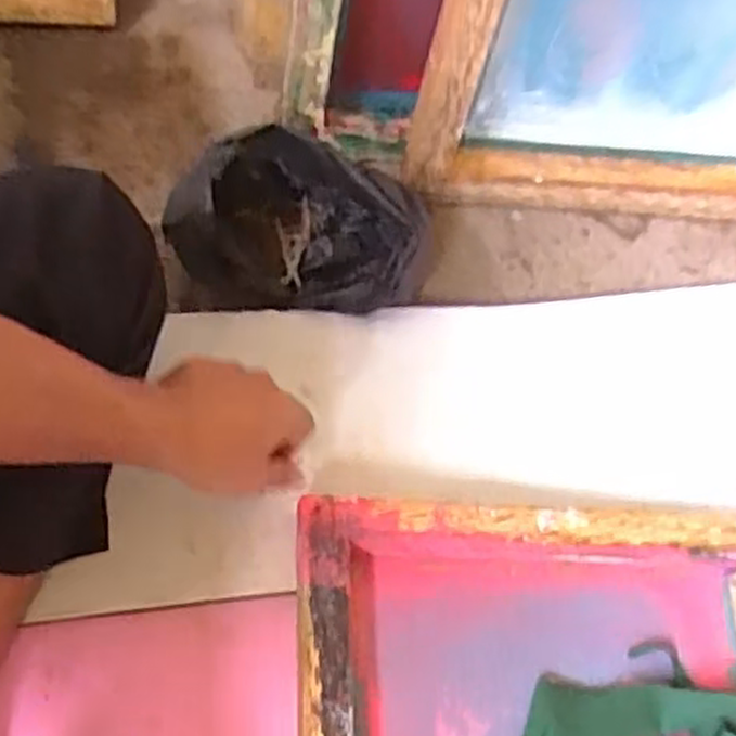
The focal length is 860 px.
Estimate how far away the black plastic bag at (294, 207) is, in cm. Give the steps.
Edge pixels: (161, 218), (427, 218)
Real span ≈ 21.9 cm
Span in pixels = 427 - 161 = 266 px
Depth = focal length · real span / span in pixels = 860 · 21.9 / 266 = 70.8 cm
